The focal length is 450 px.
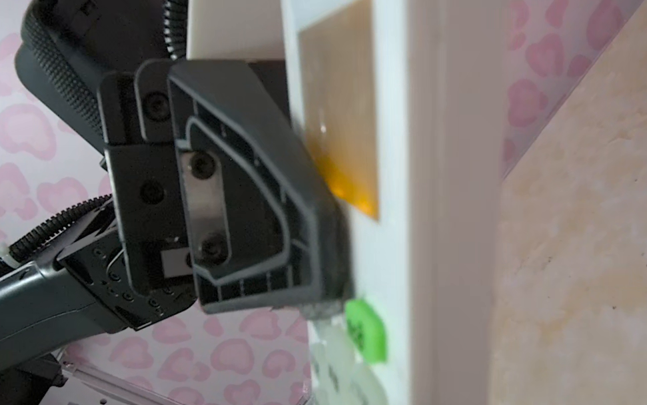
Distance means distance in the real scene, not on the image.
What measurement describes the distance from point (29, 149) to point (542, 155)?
66.8 centimetres

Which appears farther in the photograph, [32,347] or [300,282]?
[32,347]

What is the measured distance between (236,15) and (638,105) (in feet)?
1.526

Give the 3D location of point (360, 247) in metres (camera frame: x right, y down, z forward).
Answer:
(0.006, 0.006, 0.066)

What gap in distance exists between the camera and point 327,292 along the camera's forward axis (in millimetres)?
73

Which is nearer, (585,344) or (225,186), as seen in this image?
(225,186)

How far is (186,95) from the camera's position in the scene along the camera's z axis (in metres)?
0.126

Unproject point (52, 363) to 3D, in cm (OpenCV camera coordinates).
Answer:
(-22.9, 13.1, 40.1)

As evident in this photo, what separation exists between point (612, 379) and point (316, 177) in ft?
1.153

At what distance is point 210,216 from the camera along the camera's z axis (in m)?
0.131

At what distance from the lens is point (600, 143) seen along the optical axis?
0.463 meters

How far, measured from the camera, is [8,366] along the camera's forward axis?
0.999ft

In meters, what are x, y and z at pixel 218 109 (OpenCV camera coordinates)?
(-0.022, -0.019, 0.103)

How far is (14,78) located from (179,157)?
0.609 metres

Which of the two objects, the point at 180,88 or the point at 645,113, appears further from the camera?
the point at 645,113

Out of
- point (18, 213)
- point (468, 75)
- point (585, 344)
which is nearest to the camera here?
point (468, 75)

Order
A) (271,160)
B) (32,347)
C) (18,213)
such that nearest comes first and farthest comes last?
(271,160) → (32,347) → (18,213)

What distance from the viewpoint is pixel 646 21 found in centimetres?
50.3

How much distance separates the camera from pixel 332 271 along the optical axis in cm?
7.1

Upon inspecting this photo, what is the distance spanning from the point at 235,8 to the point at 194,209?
0.059m

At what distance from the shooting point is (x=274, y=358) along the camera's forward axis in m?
0.758

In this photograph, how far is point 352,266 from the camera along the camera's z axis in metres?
0.069

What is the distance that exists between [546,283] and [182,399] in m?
0.626
